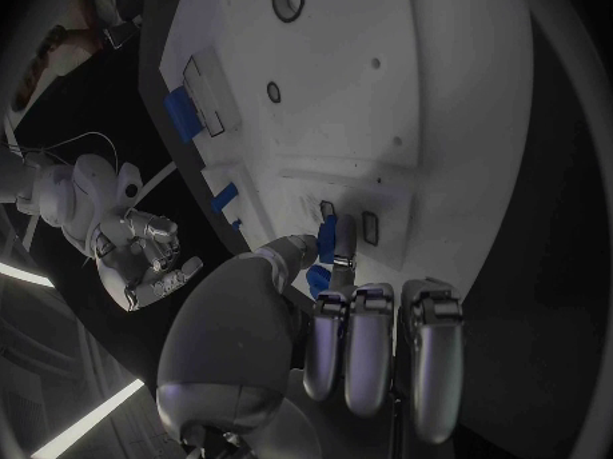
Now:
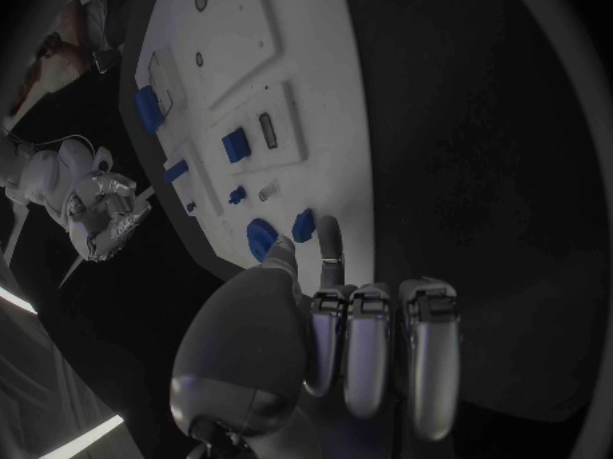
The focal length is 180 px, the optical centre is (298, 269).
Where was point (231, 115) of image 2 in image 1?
[319, 184]
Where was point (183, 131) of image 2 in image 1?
[232, 151]
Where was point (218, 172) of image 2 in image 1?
[279, 210]
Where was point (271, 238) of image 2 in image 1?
hidden
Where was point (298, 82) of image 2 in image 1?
[423, 201]
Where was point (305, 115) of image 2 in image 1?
[417, 233]
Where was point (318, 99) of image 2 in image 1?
[439, 231]
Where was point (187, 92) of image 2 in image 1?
[243, 115]
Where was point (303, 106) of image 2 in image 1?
[419, 225]
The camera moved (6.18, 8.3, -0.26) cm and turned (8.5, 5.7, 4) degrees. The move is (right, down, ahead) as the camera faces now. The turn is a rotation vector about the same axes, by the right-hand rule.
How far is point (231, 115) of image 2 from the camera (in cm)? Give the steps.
Match in image 1: (319, 184)
Lens distortion: too large to triangulate
Estimated depth ≈ 13.7 cm
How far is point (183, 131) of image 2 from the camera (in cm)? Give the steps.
Match in image 1: (232, 151)
Lens distortion: too large to triangulate
Estimated depth ≈ 20.5 cm
